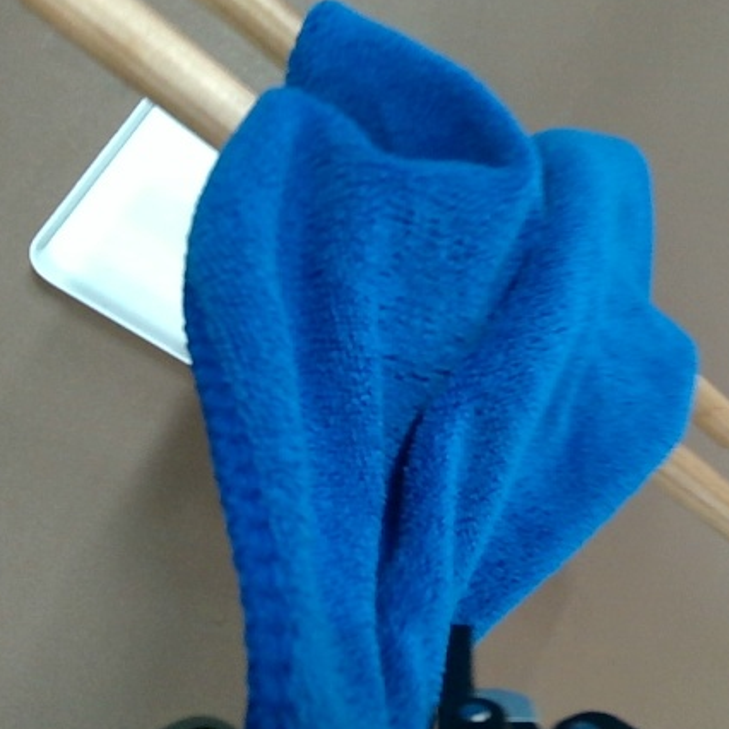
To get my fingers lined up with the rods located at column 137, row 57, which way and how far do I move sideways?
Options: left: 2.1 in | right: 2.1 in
left: 2.1 in
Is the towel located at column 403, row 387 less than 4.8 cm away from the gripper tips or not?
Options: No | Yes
No
